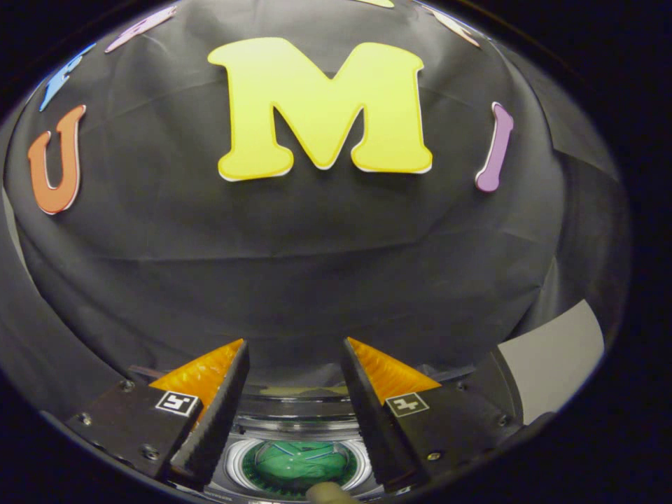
The spot at pixel (423,229) vs the spot at pixel (186,347): is the first one farther from the camera?
(1) Yes
(2) No
-> (2)
Compute the depth of the spot at pixel (222,340) in camera coordinates.
(1) 0.54 metres
(2) 0.80 metres
-> (1)
What's the range from the camera to the spot at pixel (429,153)?
(1) 0.76 metres
(2) 0.35 metres
-> (2)
Tell me how far into the scene the spot at pixel (476,199) sits, measured from the camera.
(1) 0.81 metres
(2) 0.45 metres
-> (2)
How far off is the spot at pixel (167,339) from whoever took this picture?
(1) 0.50 metres
(2) 0.29 metres
-> (1)
Compute the norm of the vector from the spot at pixel (167,339) to the spot at pixel (186,347).
(1) 0.07 metres
(2) 0.03 metres
-> (1)
Find the distance between the spot at pixel (142,341) and the camera.
(1) 0.49 metres
(2) 0.73 metres
(3) 0.33 metres
-> (1)
